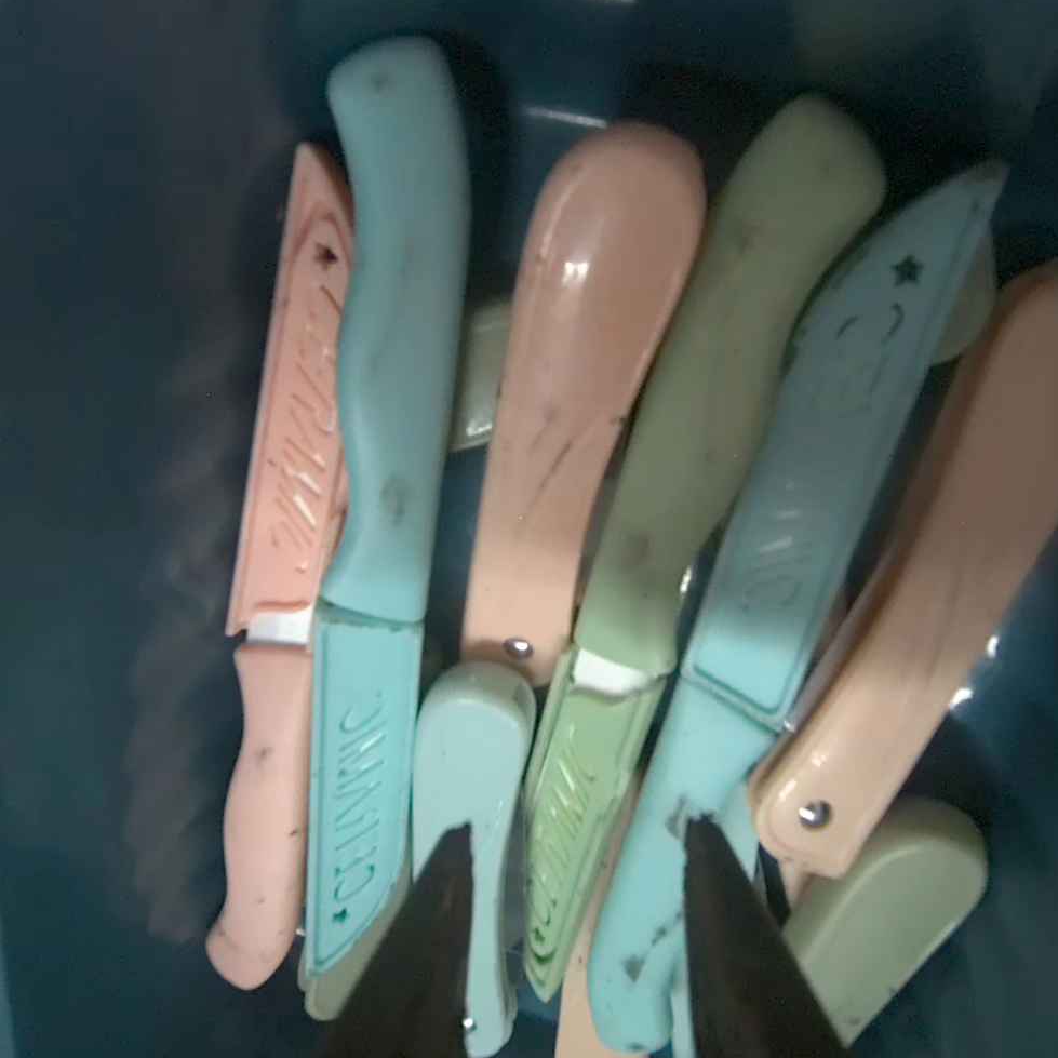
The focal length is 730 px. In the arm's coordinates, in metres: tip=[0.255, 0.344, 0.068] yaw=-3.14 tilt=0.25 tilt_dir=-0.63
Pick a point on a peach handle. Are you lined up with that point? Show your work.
Peach handle: at (1035, 401)
Where the gripper would land: (638, 698)
Gap right in the image: about 0.056 m
Gap up in the image: about 0.053 m
Image right, in the arm's axes = (cos(yaw), sin(yaw)) = (cos(-3.14), sin(-3.14)) = (-1.000, -0.002)
Image up, in the arm's axes = (-sin(yaw), cos(yaw)) = (0.002, -1.000)
Move = gap right * image right + gap up * image up = 0.056 * (-1.000, -0.002) + 0.053 * (0.002, -1.000) = (-0.056, -0.053) m
Goal = tip + move = (0.255, 0.344) + (-0.056, -0.053) = (0.199, 0.291) m
Length of the move = sqrt((-0.056)^2 + (-0.053)^2) = 0.077 m
Lined up (within 0.02 m)? 0.077 >= 0.02, so no
